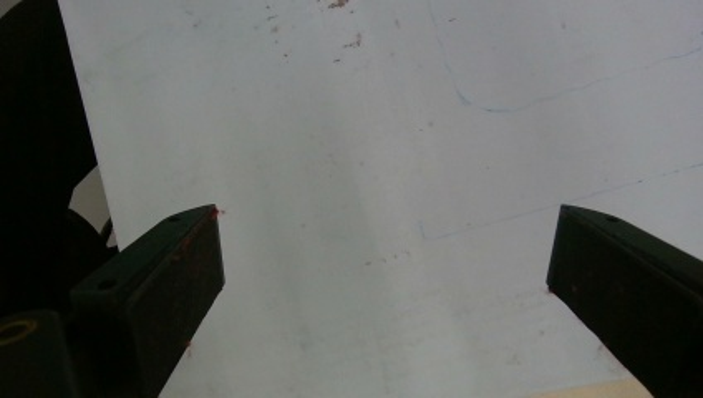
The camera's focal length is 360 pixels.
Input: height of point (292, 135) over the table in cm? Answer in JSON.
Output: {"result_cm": 0.0}
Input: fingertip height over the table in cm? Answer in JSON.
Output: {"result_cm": 20.1}
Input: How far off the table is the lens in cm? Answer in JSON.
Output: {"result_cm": 31.3}
